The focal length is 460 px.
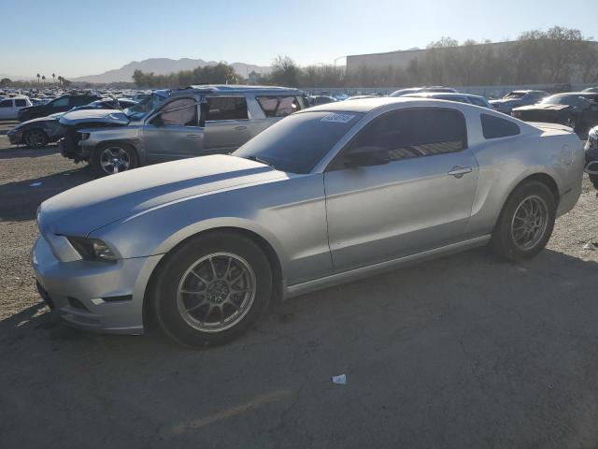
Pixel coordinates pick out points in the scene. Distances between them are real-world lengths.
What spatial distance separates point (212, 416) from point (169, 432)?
23 centimetres

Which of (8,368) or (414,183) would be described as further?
(414,183)

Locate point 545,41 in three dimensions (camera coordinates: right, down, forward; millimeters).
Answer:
(41257, -30610, 77188)

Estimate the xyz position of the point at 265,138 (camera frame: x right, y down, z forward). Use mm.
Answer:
(-311, -801, 4316)

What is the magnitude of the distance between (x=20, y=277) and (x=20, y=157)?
1097cm

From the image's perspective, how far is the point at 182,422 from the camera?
2475 mm

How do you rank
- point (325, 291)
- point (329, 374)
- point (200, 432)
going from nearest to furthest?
point (200, 432) < point (329, 374) < point (325, 291)

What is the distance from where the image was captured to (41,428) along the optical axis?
2.44 metres

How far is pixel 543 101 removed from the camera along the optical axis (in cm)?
1861

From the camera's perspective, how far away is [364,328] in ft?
11.2

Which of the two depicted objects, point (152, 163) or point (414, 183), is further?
point (152, 163)

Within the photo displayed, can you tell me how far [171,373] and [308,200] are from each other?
1.47 meters

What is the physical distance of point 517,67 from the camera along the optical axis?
79.0m

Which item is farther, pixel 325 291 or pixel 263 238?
pixel 325 291

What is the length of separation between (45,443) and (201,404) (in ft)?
2.58

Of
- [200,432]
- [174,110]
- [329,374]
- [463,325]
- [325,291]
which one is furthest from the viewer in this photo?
[174,110]

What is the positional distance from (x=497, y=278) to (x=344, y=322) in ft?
5.55

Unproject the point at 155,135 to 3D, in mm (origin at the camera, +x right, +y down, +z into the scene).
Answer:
(-2863, -1781, 9195)

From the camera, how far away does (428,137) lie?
13.1 feet

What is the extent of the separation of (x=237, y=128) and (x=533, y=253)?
5.96 metres

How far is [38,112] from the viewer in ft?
71.2

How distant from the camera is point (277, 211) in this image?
3211 millimetres

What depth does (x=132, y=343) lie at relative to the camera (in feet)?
10.6
